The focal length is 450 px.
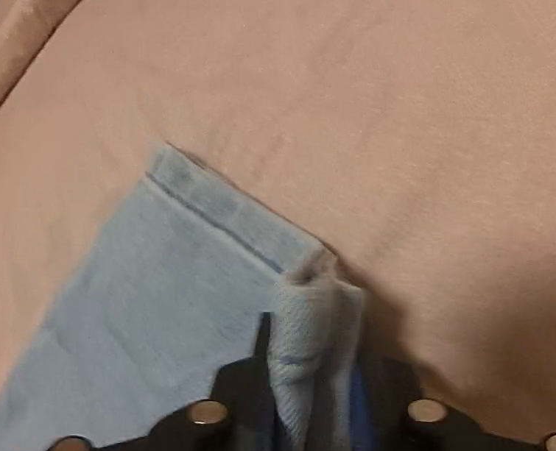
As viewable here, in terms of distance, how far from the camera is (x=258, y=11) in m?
0.214

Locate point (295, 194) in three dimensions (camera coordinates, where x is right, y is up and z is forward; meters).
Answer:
(0.006, 0.010, 0.142)

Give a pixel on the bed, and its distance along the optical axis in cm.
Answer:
[462,37], 13.0 cm

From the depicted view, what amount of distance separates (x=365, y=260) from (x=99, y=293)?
4.65 inches

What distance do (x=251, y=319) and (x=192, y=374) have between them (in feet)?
0.089

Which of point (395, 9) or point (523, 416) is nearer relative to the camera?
point (523, 416)

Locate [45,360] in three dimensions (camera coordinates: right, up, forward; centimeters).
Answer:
(-11.0, -6.3, 18.7)

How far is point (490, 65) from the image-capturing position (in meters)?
0.120

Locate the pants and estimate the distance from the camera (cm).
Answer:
(137, 296), 16.4 cm

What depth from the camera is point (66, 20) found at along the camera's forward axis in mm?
544

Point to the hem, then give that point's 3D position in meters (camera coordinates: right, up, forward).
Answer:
[233, 213], at (-0.015, 0.004, 0.151)

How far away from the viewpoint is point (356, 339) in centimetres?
10.2

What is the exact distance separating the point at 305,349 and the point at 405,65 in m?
0.098

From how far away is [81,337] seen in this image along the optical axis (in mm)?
176

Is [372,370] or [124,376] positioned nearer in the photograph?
[372,370]

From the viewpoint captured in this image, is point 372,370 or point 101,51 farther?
point 101,51

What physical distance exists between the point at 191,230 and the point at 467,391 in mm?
107

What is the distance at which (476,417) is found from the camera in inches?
3.37

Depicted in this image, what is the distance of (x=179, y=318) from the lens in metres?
0.146

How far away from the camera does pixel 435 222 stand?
0.362 feet
